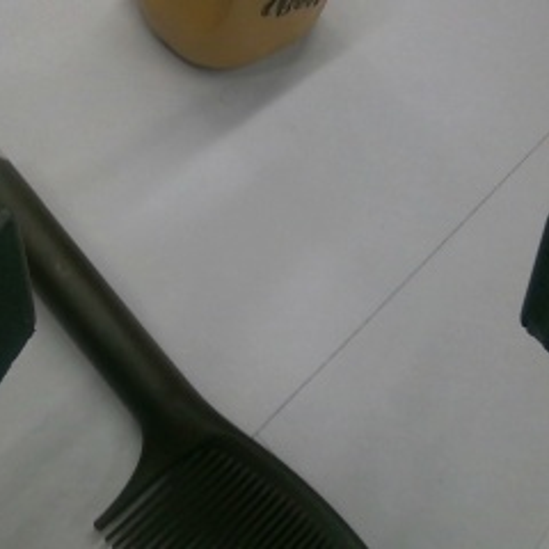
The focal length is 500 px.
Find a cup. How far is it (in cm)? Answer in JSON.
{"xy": [232, 28], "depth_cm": 17.9}
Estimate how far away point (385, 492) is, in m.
0.16
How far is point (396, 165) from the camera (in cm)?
20.8
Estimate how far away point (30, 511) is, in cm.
14.0
